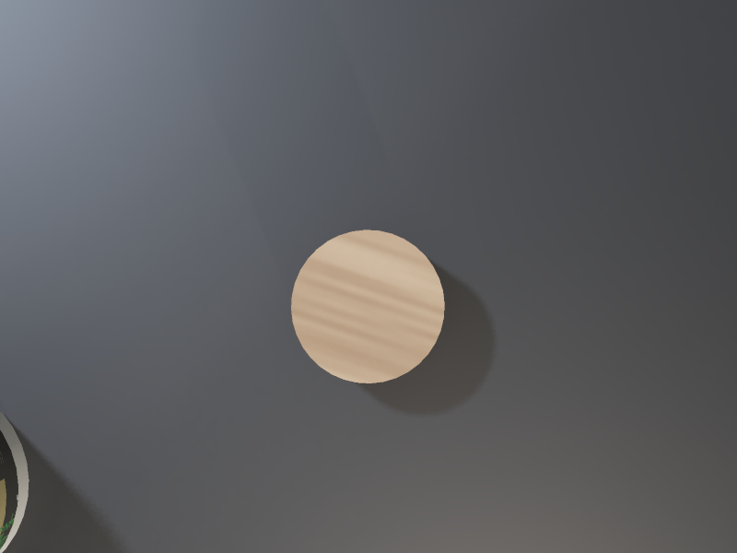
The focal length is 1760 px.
How far off is the cylinder at (368,306) from whoever took this picture, in inches?
=> It's 17.9 inches away.
Range to the surface at (383,259), in inches?
=> Looks like 17.9 inches.
Estimate depth: the surface at (374,374). [inches]
=> The camera is 17.9 inches from the surface at (374,374).
What depth would a depth sensor at the camera report for the surface at (368,370), in inches?
=> The camera is 17.9 inches from the surface at (368,370).
i need the depth for the surface at (702,158)
[inches]
=> Roughly 19.5 inches from the viewpoint.
From where this photo was taken, how far away is the surface at (670,59), in inches?
=> Estimated at 19.5 inches.
dist the surface at (670,59) to the cylinder at (368,306), in inches?
=> Estimated: 4.6 inches.
